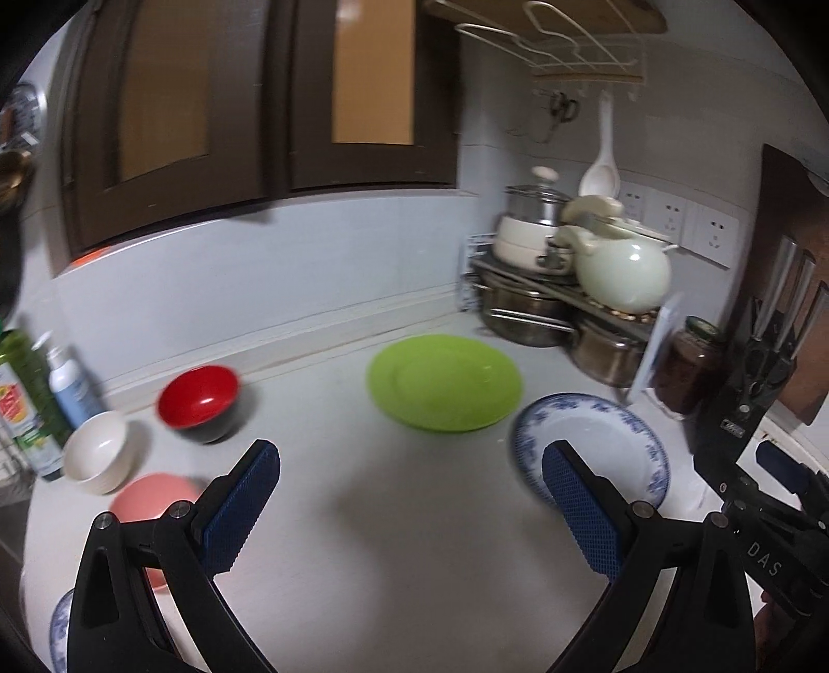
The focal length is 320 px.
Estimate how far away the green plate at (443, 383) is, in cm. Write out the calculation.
Real size ≈ 21.6 cm
Opposite edges: (366, 383), (523, 383)
Apparent size = 523 − 366 = 157 px
Depth = focal length × real size ÷ apparent size = 320 × 21.6 ÷ 157 = 44.0 cm
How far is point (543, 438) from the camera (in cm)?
35.0
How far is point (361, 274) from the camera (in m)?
0.51
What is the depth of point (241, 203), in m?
0.35
